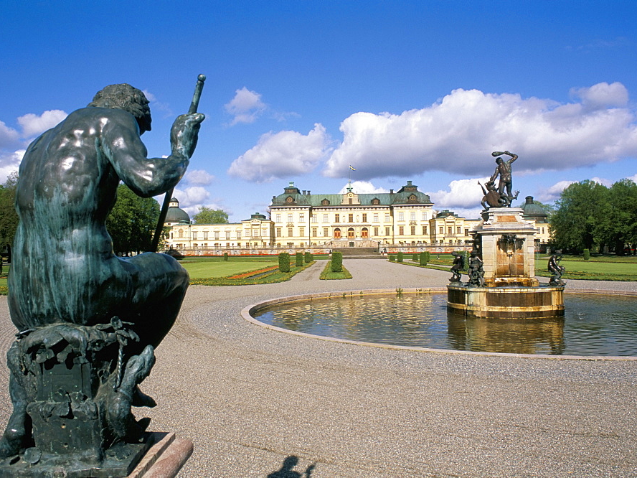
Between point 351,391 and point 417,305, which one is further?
point 417,305

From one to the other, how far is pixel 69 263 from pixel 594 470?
3798mm

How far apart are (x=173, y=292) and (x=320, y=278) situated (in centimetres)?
2227

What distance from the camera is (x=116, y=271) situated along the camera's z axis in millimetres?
2210

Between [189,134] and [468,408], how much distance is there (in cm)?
405

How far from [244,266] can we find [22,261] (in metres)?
37.7

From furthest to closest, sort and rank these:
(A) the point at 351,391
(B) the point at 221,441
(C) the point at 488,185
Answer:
(C) the point at 488,185, (A) the point at 351,391, (B) the point at 221,441

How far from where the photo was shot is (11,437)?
2.02 meters

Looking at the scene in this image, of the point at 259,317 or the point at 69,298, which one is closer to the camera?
the point at 69,298

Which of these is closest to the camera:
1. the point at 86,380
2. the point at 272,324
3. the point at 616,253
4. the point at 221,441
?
the point at 86,380

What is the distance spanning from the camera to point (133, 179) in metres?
2.10

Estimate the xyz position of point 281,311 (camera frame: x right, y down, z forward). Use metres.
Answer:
(-1.08, 2.11, 13.75)

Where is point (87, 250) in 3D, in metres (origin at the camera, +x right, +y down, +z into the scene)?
(-1.07, 0.05, 2.16)

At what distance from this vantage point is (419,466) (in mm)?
3587

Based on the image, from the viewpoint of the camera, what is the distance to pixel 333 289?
18.5m

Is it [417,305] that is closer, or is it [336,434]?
[336,434]

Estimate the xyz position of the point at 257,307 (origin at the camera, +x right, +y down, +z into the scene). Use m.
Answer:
(-1.76, 1.99, 13.74)

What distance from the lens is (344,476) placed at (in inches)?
134

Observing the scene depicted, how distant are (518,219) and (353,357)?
27.8ft

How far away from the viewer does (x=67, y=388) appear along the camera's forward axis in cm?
203

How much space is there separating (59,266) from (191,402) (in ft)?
11.3

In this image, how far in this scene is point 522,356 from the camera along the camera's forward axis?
7.13 m

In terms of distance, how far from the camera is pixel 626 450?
12.8 feet
